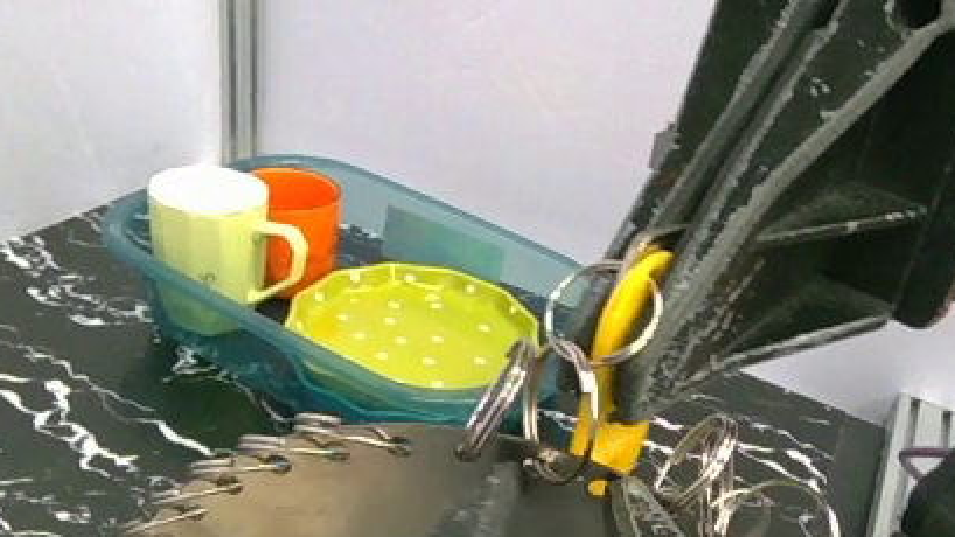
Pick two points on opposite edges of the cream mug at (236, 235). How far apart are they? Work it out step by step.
Actual size ≈ 12.0 cm
Endpoints: (150, 186), (302, 273)
Size in the image = √((302 - 150)² + (273 - 186)²) = 175 px
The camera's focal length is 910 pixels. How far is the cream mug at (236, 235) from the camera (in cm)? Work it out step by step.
Distance from the camera = focal length × actual size / size in the image = 910 × 12.0 / 175 = 62.4 cm
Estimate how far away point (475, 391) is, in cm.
59.0
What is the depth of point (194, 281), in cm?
62.6
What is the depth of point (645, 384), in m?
0.14
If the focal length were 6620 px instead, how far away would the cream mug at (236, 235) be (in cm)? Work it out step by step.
Distance from the camera = focal length × actual size / size in the image = 6620 × 12.0 / 175 = 453.9 cm
